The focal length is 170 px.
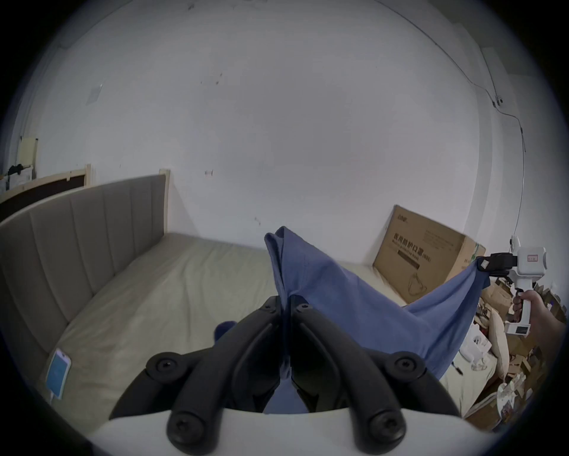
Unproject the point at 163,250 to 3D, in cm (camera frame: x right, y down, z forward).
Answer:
(-62.2, 11.1, 72.0)

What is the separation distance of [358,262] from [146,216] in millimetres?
1384

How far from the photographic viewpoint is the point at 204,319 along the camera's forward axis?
1.477 feet

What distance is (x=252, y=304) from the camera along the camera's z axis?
57.8 cm

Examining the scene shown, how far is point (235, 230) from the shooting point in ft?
3.25

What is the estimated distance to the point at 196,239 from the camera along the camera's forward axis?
931 mm

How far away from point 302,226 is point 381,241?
25.50 inches

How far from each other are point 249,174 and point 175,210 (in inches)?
20.21

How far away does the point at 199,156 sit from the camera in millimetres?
822

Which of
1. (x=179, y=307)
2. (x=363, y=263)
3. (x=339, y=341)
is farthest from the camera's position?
(x=363, y=263)

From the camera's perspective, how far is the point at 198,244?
0.89 meters

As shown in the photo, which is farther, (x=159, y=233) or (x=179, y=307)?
(x=159, y=233)

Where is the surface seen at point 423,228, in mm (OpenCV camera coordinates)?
(827, 0, 789)

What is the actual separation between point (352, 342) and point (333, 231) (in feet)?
3.44

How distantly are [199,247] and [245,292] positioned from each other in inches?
16.33

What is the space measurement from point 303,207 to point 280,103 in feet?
2.06

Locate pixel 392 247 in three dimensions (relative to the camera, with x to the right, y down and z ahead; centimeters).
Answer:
(75.8, 13.1, 102.9)

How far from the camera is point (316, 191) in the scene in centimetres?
96.8

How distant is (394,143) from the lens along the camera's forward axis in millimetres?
906

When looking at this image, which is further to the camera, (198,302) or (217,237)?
(217,237)

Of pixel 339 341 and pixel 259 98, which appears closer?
pixel 339 341

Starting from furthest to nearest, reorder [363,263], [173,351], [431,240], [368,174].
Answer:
[363,263] > [368,174] > [431,240] > [173,351]

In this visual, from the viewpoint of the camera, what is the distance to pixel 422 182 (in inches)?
40.26
